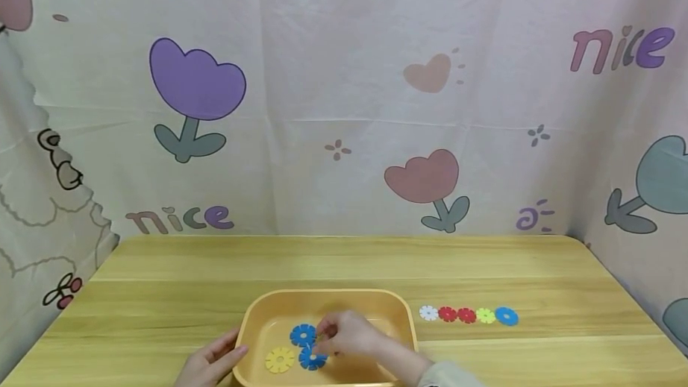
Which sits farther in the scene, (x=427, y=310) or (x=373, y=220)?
(x=373, y=220)

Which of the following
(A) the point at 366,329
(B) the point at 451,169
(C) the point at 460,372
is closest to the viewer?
(C) the point at 460,372

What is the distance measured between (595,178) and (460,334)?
0.488 meters

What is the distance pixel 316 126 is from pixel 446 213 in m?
0.346

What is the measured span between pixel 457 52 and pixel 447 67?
0.029 meters

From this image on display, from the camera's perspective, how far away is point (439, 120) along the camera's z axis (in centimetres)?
61.6

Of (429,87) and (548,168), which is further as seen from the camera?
(548,168)

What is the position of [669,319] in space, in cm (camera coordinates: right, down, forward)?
(56.8, 24.5, 56.4)

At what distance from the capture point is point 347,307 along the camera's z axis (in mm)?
560

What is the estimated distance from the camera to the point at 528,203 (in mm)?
730

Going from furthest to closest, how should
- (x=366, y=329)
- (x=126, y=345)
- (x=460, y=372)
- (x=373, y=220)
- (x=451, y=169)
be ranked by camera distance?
1. (x=373, y=220)
2. (x=451, y=169)
3. (x=126, y=345)
4. (x=366, y=329)
5. (x=460, y=372)

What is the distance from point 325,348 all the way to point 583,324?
44.9 cm

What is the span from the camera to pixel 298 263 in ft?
2.250

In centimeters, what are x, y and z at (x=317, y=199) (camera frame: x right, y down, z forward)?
(-5.3, 1.4, 71.5)

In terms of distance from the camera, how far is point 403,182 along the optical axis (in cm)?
68.9

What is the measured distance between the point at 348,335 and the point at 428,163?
14.97 inches

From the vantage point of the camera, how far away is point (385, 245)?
0.737 meters

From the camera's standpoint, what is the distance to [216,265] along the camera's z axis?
2.222 ft

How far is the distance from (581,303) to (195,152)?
30.17 inches

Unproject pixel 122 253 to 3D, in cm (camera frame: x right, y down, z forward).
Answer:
(-42.8, 13.0, 70.5)

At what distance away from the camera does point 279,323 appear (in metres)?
0.563

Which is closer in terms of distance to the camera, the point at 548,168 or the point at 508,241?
the point at 548,168

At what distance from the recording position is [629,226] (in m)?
0.628
